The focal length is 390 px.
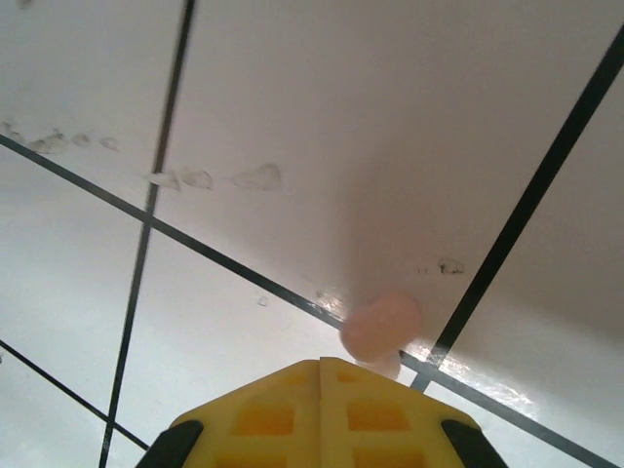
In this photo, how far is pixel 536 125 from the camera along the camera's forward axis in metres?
0.082

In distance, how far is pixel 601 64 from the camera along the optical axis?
7.6 cm

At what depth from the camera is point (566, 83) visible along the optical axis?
7.8cm

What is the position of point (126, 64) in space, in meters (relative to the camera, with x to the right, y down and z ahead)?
(-0.057, -0.053, 0.117)

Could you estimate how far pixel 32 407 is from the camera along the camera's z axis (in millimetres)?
187

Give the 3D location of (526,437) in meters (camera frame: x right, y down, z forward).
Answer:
(0.057, 0.052, 0.100)

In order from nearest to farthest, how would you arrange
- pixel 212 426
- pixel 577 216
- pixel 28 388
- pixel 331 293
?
pixel 212 426, pixel 577 216, pixel 331 293, pixel 28 388

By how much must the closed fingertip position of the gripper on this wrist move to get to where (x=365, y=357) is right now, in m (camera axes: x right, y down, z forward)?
(0.013, -0.001, 0.016)

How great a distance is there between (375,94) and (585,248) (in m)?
0.059

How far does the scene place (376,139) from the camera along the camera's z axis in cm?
9.5

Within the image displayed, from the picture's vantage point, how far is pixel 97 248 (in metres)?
0.142

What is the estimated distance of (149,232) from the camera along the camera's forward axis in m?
0.130

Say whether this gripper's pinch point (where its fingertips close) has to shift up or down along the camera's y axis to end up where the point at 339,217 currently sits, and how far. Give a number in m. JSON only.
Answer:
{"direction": "up", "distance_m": 0.040}

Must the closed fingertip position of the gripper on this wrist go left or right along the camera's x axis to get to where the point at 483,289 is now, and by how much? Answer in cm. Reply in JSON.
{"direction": "right", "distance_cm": 4.0}

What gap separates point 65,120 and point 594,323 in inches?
6.58

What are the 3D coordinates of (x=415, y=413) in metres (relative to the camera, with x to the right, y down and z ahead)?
(0.018, 0.030, 0.065)

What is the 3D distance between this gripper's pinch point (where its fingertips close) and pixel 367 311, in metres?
0.024

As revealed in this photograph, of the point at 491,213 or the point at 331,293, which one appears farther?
the point at 331,293

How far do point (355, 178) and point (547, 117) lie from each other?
44 mm

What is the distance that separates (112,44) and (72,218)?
0.212 ft

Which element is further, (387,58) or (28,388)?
(28,388)

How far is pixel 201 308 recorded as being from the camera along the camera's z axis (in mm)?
130

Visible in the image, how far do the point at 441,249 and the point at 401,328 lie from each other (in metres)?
0.025

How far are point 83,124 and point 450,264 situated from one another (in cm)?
12.5

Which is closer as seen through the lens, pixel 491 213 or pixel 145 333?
pixel 491 213

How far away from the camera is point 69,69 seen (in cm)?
12.5

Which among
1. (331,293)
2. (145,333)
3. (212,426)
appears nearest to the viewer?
(212,426)
